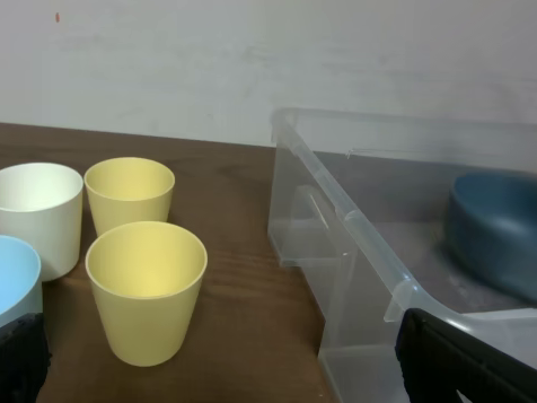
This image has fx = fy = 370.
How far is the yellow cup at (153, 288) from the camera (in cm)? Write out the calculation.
True size: about 9.9 cm
Edge pixels: (135, 223), (173, 355)
Size in the image = sqrt((173 - 135)^2 + (355 - 223)^2) = 137 px
Depth = focal length * true size / size in the image = 370 * 9.9 / 137 = 26.7 cm
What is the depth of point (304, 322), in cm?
31.1
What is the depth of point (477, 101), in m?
0.575
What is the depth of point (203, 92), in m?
0.563
